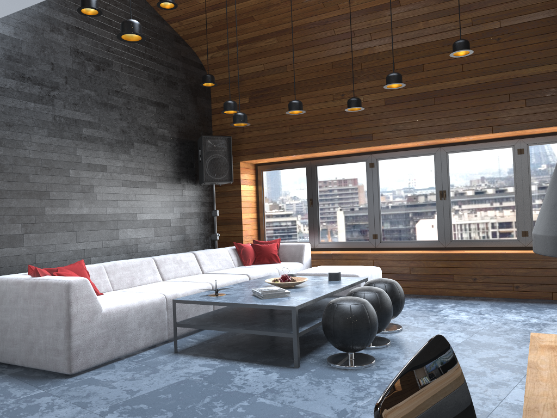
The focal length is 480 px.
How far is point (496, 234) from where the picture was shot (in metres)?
6.17

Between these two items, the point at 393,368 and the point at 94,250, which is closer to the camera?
the point at 393,368

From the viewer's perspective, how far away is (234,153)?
7534mm

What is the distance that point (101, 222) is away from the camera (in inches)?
225

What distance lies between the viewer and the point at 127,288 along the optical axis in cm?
468

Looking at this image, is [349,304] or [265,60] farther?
[265,60]

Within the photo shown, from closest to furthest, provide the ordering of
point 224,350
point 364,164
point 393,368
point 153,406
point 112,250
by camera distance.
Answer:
point 153,406, point 393,368, point 224,350, point 112,250, point 364,164

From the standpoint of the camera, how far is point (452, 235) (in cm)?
642

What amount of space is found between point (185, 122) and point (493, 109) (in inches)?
165

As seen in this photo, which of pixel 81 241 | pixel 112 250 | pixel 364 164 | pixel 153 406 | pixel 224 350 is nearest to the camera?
pixel 153 406

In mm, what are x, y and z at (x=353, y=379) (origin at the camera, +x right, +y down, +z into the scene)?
(484, 1099, 3101)

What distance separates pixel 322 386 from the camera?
2985mm

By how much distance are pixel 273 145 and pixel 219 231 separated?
1.64 metres

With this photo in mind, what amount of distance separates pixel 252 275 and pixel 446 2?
399 centimetres

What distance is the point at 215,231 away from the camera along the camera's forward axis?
715 cm

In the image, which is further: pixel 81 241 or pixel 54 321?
pixel 81 241

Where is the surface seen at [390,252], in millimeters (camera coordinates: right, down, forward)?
(1489, 596, 6424)

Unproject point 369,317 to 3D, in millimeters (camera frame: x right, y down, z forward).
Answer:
(630, 753, 3335)

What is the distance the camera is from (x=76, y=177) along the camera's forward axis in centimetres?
544

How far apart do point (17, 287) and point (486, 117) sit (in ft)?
17.2

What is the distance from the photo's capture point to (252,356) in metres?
3.70

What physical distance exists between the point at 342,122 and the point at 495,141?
198 cm

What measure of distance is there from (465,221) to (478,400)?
403 cm
